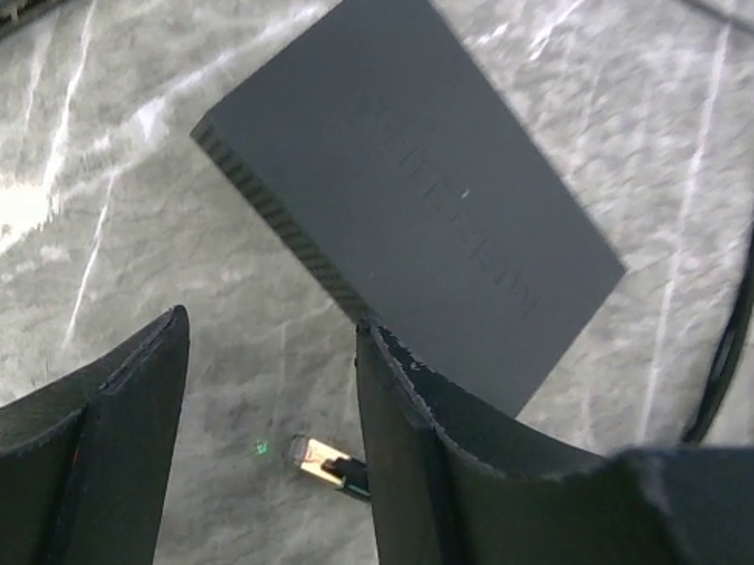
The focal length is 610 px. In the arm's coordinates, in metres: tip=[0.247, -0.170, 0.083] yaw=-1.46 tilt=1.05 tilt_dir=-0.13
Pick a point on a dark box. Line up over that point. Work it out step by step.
Dark box: pixel (370, 143)
Spot straight below the gripper: (203, 327)
Offset right in the picture: about 0.050 m
Offset up in the picture: about 0.065 m
Picture right, in the arm's axes = (cos(yaw), sin(yaw)) = (cos(-1.46), sin(-1.46)) = (0.111, -0.994)
Picture up, in the arm's axes = (-sin(yaw), cos(yaw)) = (0.994, 0.111)
Move = offset right * picture right + offset up * picture up = 0.050 * (0.111, -0.994) + 0.065 * (0.994, 0.111) = (0.070, -0.042) m
Goal = tip + move = (0.247, -0.170) + (0.070, -0.042) = (0.317, -0.212) m
Length of the move = sqrt(0.070^2 + (-0.042)^2) = 0.082 m
Lined up before moving (within 0.02 m)? 0.082 >= 0.02, so no
